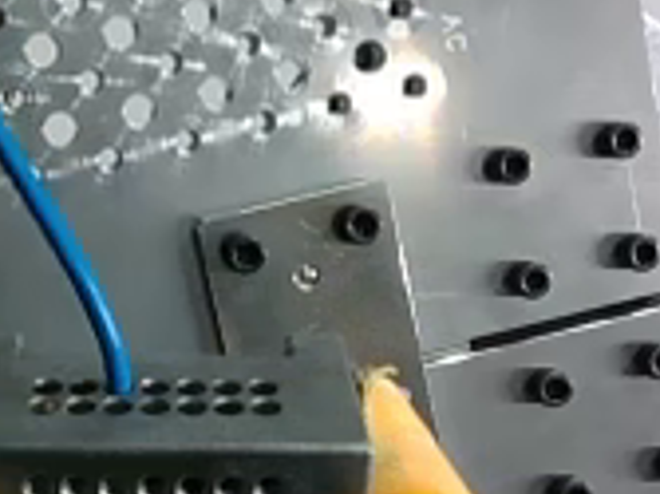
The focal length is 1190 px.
Please verify whether the lens is less than 710 millimetres from the surface at x=81, y=333. Yes or no?
Answer:
Yes
Please tell me the depth of the surface at x=412, y=112 as seen from the camera. (in mm) A rough figure will do.
Answer:
312 millimetres
Please estimate how far the surface at x=81, y=333 lies from the surface at x=578, y=306. (in mm) A rough figure will do.
Answer:
132 millimetres
How far from the surface at x=428, y=290 is the surface at x=322, y=219 in mm? A rough figure will do.
Answer:
36 millimetres
Estimate depth: the surface at x=428, y=290. (in mm) A rough figure will do.
Answer:
319 millimetres
Find the real distance, not the image one, between the surface at x=586, y=239 and the surface at x=594, y=361. (in mm) A rough figure will do.
Answer:
33 millimetres
